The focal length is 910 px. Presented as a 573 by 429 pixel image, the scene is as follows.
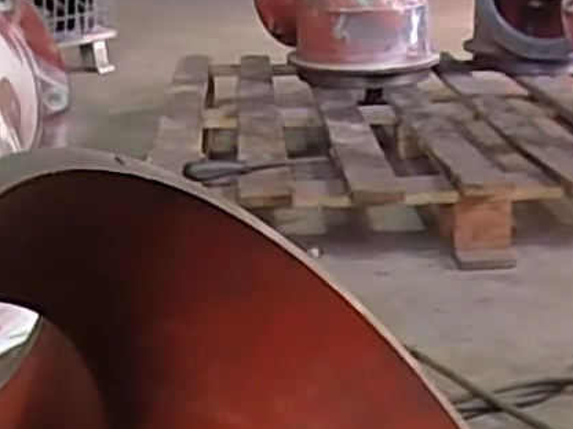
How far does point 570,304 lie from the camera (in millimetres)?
1226

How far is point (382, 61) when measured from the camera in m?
1.91

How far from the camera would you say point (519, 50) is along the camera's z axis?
200.1 centimetres

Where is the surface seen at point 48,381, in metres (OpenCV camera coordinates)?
(-0.129, 0.091, 0.518)

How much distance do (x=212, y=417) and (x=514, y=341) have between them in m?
0.70

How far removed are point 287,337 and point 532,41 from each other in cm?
167.6

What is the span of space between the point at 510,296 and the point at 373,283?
19.3cm

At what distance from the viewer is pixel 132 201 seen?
1.241ft

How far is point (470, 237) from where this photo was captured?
1.36 metres

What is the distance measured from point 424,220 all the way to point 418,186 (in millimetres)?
135

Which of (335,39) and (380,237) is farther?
(335,39)

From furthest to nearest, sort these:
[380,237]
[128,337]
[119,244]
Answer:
1. [380,237]
2. [128,337]
3. [119,244]

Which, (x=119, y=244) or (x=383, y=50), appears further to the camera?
(x=383, y=50)

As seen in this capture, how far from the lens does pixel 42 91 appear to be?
1037 millimetres

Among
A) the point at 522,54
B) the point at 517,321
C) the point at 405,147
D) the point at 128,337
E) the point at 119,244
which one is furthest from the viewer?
the point at 522,54

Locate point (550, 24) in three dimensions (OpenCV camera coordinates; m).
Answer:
(0.603, -0.437, 2.021)

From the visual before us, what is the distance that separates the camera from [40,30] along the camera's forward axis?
104.4 cm

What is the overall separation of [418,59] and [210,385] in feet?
5.14

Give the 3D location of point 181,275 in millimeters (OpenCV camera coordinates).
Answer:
(-48, 28, 429)

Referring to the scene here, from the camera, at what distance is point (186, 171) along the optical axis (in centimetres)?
134.2

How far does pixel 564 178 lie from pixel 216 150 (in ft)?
2.63

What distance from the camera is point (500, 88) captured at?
2.19 metres

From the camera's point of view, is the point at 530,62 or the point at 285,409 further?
the point at 530,62
